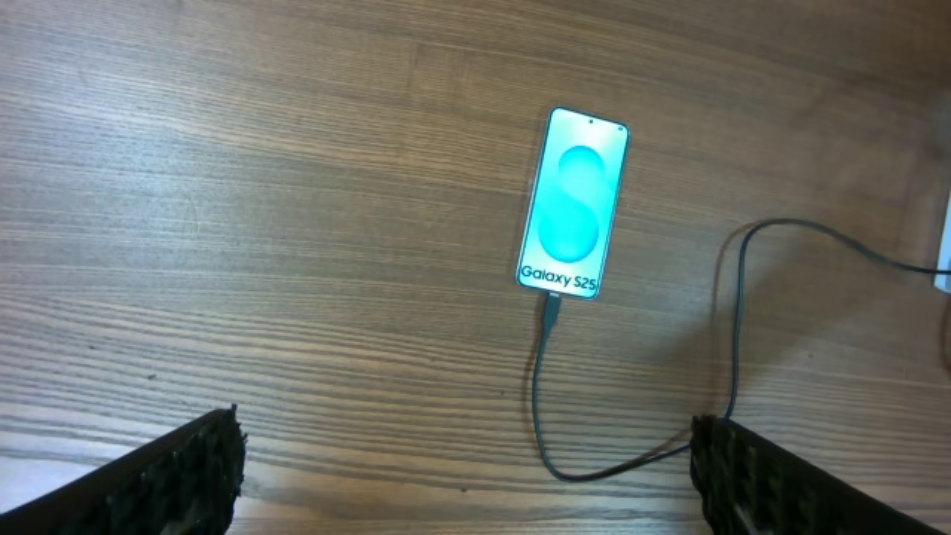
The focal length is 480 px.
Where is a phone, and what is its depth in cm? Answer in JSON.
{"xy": [562, 254], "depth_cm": 39.2}
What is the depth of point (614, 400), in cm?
41.1
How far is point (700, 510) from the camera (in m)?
0.432
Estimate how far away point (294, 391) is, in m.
0.361
